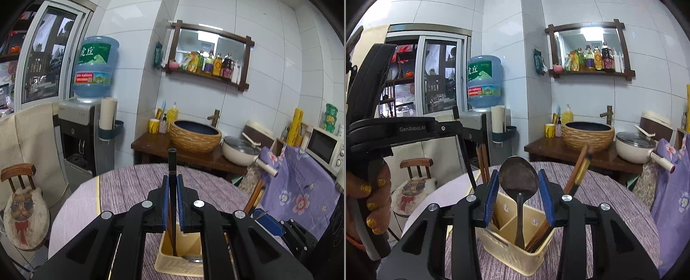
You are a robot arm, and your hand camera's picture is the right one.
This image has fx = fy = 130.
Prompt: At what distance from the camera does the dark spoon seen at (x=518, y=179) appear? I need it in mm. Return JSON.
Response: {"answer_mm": 111}

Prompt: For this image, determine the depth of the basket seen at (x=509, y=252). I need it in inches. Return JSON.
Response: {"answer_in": 5.4}

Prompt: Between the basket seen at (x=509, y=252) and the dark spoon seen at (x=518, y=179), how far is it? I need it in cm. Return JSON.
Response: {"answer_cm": 12.9}

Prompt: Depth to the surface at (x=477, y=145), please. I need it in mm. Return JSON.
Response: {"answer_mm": 924}

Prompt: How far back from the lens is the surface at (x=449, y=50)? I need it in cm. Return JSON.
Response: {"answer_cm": 84.0}

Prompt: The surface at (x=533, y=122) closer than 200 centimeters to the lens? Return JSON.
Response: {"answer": true}

